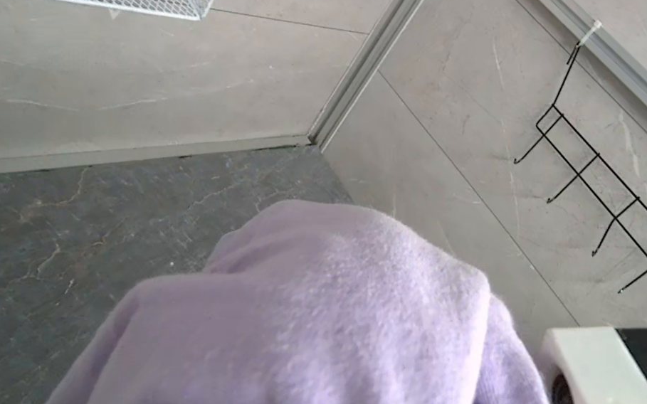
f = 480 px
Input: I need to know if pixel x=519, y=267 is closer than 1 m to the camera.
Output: yes
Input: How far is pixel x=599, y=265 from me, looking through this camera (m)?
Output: 0.652 m
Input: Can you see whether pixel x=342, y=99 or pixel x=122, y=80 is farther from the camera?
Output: pixel x=342, y=99
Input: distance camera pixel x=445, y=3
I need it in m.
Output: 0.773 m
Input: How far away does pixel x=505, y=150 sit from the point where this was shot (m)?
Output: 0.736 m
